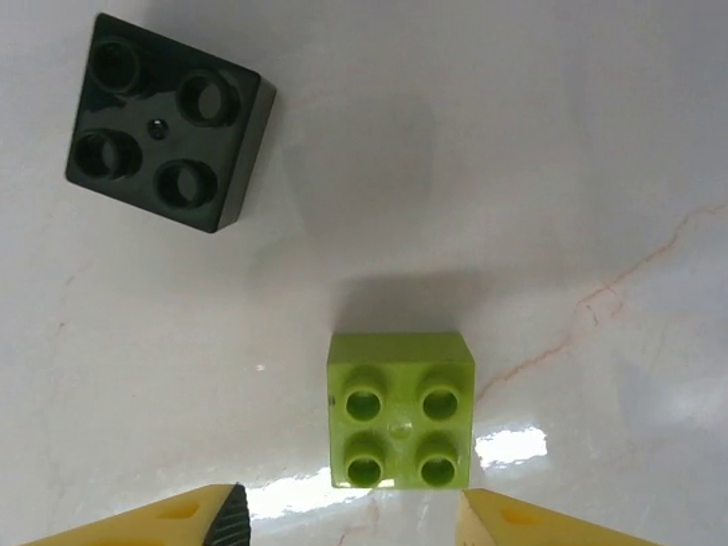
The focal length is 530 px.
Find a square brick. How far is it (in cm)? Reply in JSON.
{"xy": [400, 407], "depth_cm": 11.4}
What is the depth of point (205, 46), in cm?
11.2
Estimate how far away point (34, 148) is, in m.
0.120
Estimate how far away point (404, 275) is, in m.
0.124
